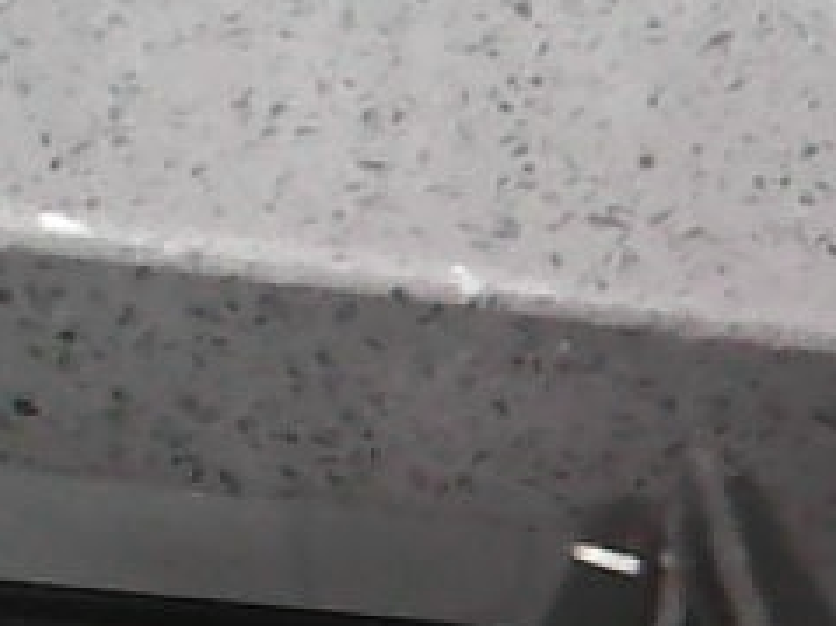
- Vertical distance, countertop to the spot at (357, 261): 0.000m
